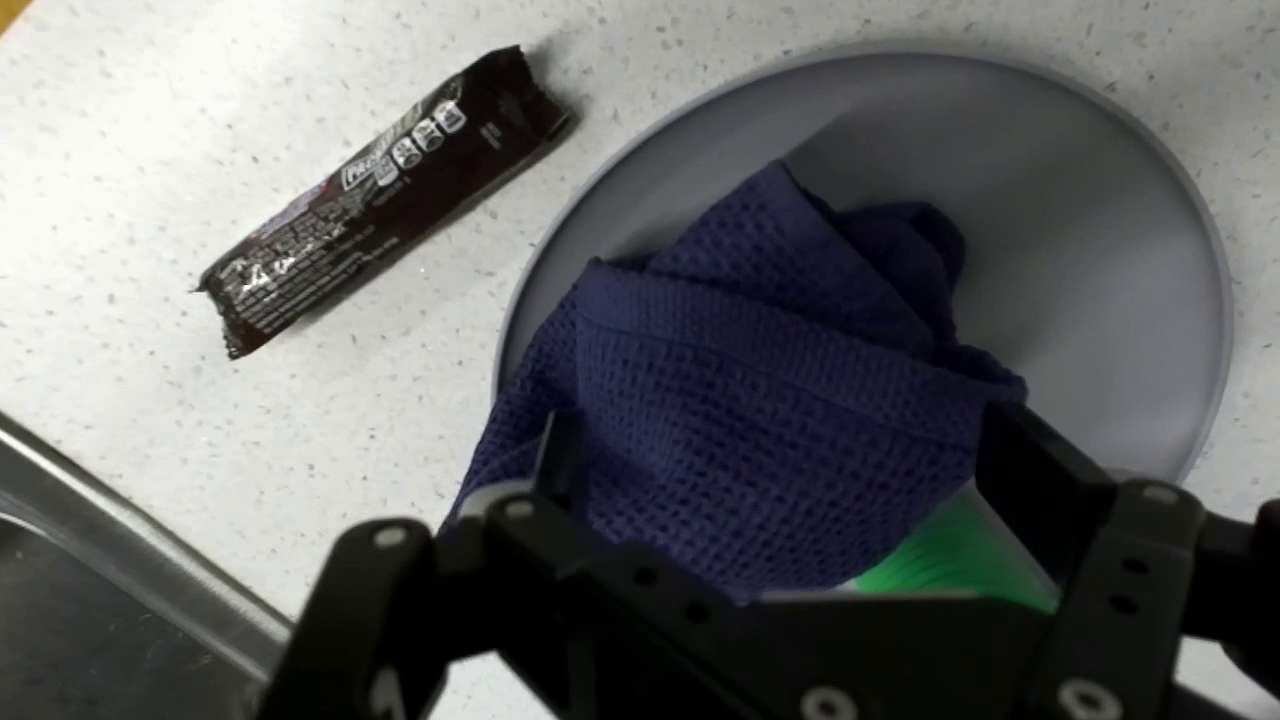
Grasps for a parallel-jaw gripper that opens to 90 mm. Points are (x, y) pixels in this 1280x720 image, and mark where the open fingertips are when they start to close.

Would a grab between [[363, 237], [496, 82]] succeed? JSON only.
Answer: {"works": false, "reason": "too_narrow"}

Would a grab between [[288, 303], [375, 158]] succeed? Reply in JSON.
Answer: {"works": false, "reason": "too_narrow"}

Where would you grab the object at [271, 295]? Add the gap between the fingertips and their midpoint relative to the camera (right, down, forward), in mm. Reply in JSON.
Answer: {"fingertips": [[317, 134], [427, 264]], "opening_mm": 52, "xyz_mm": [-89, -49, 240]}

